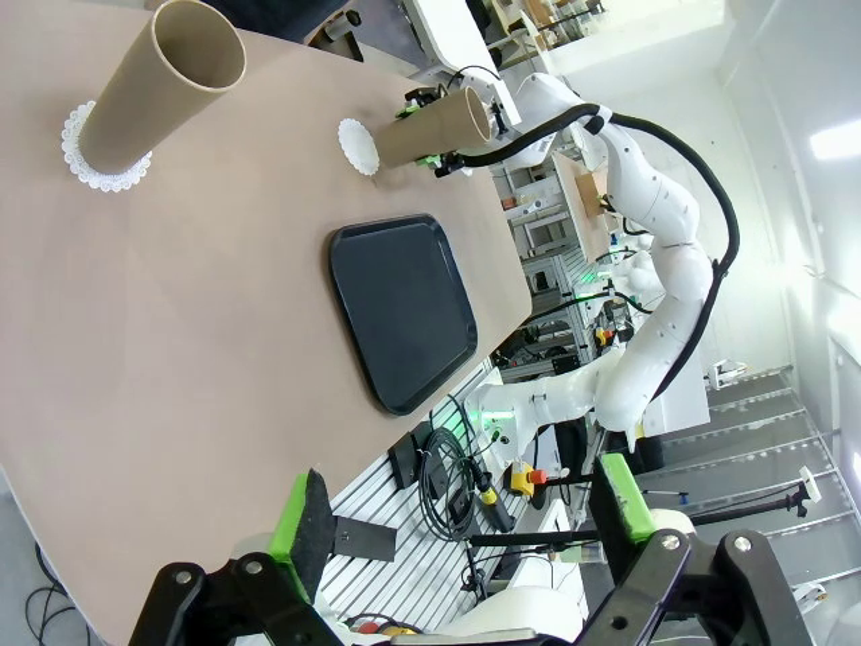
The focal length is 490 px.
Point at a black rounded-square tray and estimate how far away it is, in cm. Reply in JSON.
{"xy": [404, 311], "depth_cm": 72.2}
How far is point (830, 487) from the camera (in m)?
2.881
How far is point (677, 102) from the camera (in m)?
4.035
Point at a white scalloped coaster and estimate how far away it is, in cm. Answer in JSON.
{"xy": [74, 143], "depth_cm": 32.8}
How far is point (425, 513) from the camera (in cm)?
89.5
